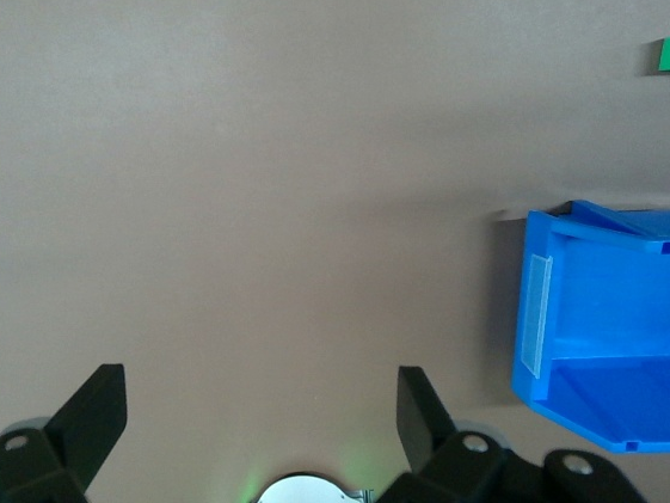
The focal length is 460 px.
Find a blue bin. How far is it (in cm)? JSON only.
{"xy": [591, 362], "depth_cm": 63.5}
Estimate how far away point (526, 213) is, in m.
0.593
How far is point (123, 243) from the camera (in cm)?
61.0
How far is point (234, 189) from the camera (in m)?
0.593
